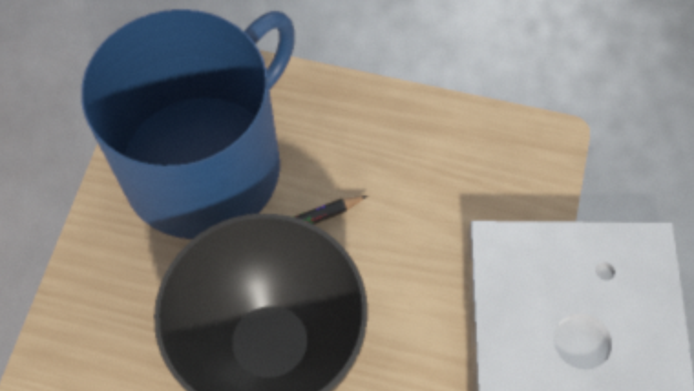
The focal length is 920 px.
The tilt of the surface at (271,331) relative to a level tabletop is 0 degrees.
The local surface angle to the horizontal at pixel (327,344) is 43 degrees.
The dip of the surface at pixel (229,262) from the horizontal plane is 59 degrees.
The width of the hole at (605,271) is 1.1 cm.
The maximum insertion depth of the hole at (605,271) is 0.6 cm.
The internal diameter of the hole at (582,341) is 3.2 cm.
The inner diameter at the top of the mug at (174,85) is 9.6 cm.
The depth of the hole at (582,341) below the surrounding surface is 0.9 cm.
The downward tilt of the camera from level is 64 degrees.
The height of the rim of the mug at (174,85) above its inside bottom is 8.9 cm.
